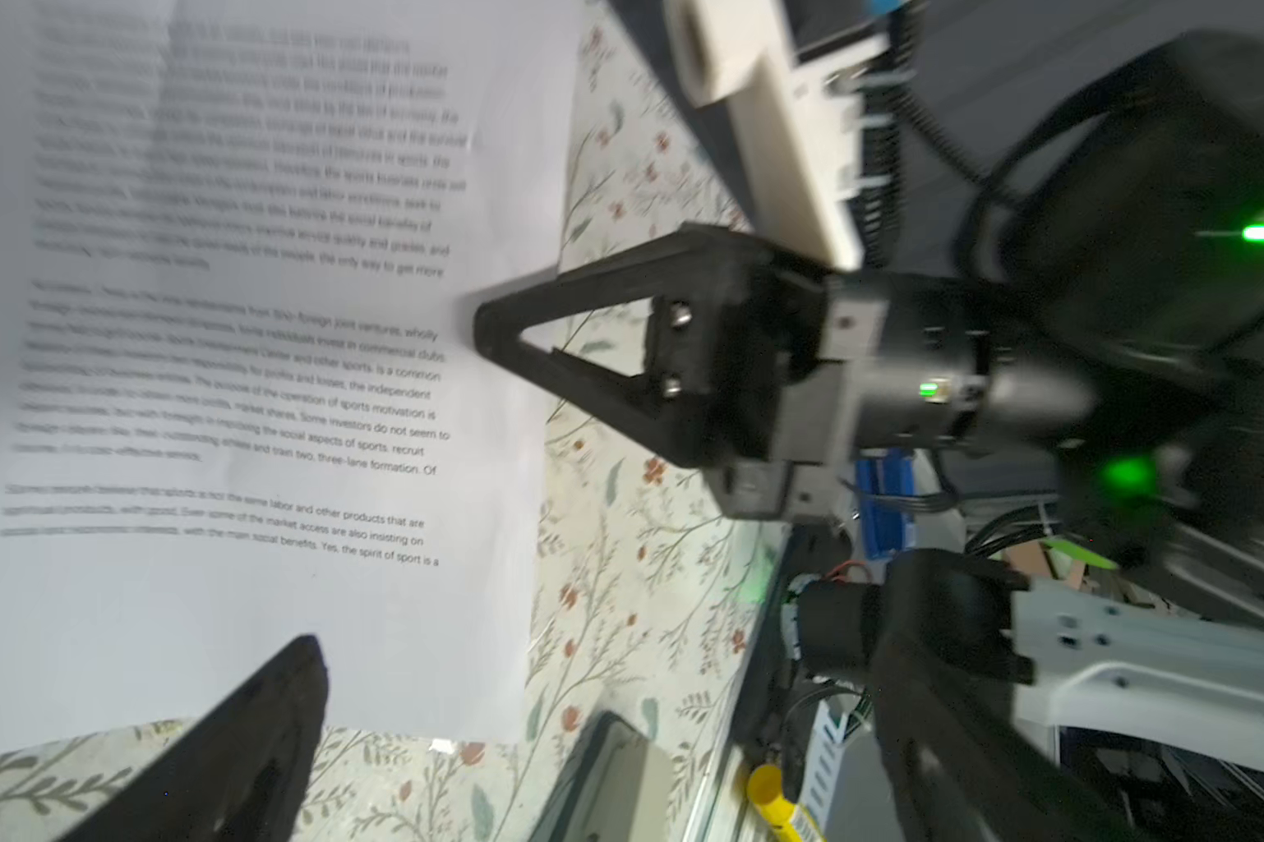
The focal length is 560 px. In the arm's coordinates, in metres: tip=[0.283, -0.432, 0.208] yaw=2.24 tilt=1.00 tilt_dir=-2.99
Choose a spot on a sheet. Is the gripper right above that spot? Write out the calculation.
Sheet: at (248, 66)
Going straight down, the gripper lands at: (365, 621)
Gap right in the image ≈ -0.067 m
Gap up in the image ≈ 0.152 m
Image right, in the arm's axes = (cos(yaw), sin(yaw)) = (cos(2.24), sin(2.24)) = (-0.620, 0.784)
Image up, in the arm's axes = (-sin(yaw), cos(yaw)) = (-0.784, -0.620)
Move = gap right * image right + gap up * image up = -0.067 * (-0.620, 0.784) + 0.152 * (-0.784, -0.620) = (-0.078, -0.147) m
New position = tip + move = (0.283, -0.432) + (-0.078, -0.147) = (0.205, -0.579) m
Length of the move = sqrt((-0.078)^2 + (-0.147)^2) = 0.166 m
Lined up (within 0.02 m)? 0.166 >= 0.02, so no
